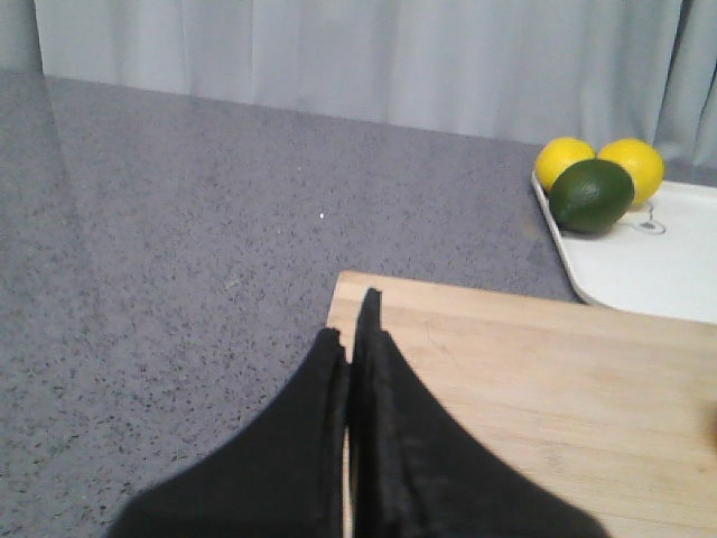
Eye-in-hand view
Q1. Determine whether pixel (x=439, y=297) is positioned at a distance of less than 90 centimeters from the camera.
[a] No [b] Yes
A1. b

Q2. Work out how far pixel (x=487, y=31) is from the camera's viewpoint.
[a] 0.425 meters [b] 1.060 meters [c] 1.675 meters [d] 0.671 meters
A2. d

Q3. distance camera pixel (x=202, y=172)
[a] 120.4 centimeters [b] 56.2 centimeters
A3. b

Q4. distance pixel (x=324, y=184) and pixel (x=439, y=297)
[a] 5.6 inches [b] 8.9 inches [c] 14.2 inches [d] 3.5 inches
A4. b

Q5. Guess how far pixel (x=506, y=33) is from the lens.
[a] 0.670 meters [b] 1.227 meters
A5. a

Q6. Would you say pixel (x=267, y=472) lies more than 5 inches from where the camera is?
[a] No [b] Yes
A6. a

